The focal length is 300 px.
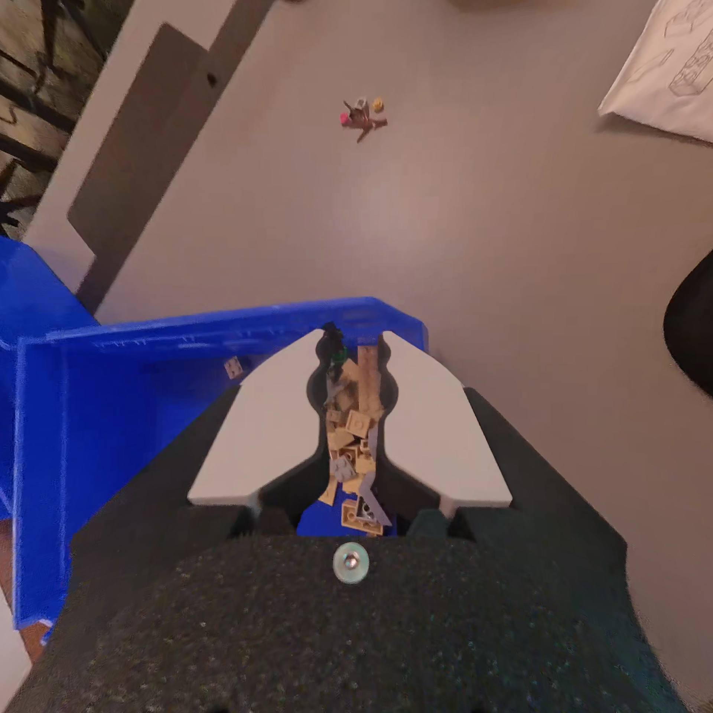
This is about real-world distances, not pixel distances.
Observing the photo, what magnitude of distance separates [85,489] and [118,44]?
49.8 cm

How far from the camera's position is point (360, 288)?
9.48 inches

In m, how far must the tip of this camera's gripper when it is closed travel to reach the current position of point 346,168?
0.180

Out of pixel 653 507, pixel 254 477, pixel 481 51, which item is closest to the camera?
pixel 254 477

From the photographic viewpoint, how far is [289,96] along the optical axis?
0.269 metres

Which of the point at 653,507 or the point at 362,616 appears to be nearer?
the point at 362,616

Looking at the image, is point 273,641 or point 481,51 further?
point 481,51

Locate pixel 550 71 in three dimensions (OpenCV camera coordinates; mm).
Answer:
(128, -187, 197)

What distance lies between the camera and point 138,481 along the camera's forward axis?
2.54 inches

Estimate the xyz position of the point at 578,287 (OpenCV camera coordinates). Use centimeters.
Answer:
(14.0, -4.4, 18.9)

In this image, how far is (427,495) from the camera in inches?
2.54

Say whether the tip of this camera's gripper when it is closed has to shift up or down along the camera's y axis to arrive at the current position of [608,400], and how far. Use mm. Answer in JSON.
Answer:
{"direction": "down", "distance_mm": 36}

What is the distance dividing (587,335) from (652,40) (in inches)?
6.51

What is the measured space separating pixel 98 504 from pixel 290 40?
1.470ft

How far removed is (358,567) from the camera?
51 mm

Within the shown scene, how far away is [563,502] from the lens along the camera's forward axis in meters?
0.062

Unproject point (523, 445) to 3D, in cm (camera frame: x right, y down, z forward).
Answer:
(4.2, 2.2, 7.5)

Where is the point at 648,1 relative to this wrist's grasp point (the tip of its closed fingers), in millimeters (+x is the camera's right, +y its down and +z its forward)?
(176, -203, 35)

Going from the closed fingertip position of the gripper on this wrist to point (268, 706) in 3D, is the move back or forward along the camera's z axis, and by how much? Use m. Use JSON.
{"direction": "back", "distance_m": 0.108}

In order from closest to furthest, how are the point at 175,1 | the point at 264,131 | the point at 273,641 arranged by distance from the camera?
the point at 273,641, the point at 264,131, the point at 175,1

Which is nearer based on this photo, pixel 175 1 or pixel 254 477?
pixel 254 477

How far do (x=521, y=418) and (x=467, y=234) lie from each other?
132mm

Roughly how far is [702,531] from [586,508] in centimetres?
18.7

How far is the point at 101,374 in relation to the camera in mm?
273

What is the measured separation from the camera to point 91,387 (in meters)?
0.265

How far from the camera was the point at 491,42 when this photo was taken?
0.688 ft

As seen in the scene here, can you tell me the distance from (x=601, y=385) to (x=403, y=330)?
0.127m
